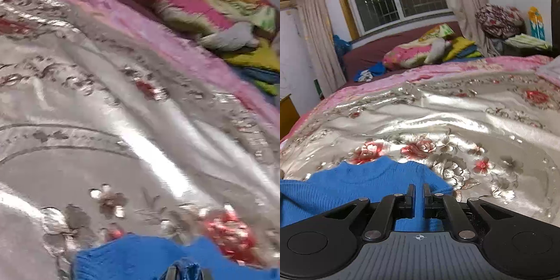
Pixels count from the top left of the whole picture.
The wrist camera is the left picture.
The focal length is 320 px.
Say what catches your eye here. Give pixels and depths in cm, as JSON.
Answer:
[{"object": "bedspread", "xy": [57, 107], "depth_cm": 35.6}]

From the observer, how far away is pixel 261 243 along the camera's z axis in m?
0.390

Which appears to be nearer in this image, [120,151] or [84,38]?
[120,151]

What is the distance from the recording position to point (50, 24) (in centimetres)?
53.0

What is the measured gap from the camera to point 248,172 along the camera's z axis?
20.09 inches

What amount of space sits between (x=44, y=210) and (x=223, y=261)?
0.190 meters

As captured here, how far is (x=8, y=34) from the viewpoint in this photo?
0.432 m

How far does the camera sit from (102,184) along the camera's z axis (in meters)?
0.315

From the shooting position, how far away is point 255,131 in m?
0.637

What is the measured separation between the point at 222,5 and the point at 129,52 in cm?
119.4

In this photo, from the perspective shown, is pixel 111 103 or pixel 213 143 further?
pixel 213 143

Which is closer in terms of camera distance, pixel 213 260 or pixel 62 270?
pixel 62 270

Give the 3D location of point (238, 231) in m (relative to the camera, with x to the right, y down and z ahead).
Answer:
(0.125, 0.114, 0.383)

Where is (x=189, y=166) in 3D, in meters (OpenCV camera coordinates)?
(0.067, 0.036, 0.429)

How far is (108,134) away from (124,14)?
2.027 ft

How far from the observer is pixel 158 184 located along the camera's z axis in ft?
1.199

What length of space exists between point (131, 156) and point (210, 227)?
12.4 centimetres

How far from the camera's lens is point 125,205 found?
0.311 metres
